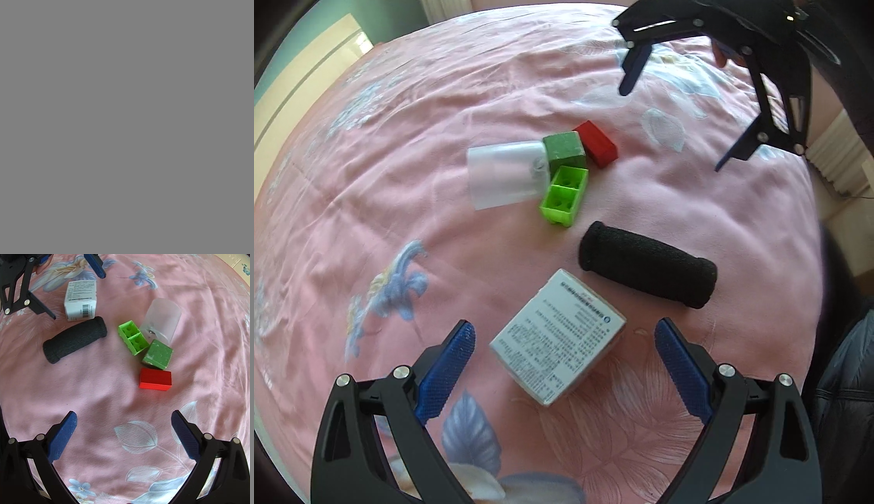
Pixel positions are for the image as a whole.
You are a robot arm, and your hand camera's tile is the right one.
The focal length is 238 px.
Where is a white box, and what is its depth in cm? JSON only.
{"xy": [558, 338], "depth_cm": 10.6}
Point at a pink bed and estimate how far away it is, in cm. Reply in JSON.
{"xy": [371, 186], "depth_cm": 19.7}
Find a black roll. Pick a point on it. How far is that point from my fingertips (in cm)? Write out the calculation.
Where the fingertips would meet: pixel (566, 319), depth ≈ 13.1 cm
Black roll: pixel (648, 266), depth ≈ 13.1 cm
Forward = object depth - fingertip depth = 13.1 - 13.1 = 0.0 cm
Right of the fingertips ≈ 4.7 cm
Down from the fingertips ≈ -3.0 cm
Total distance = √(forward² + right² + down²) = √(0.0² + 4.7² + (-3.0)²) = 5.6 cm
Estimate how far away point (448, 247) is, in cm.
16.7
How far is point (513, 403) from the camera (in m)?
0.130
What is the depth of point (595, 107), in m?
0.211
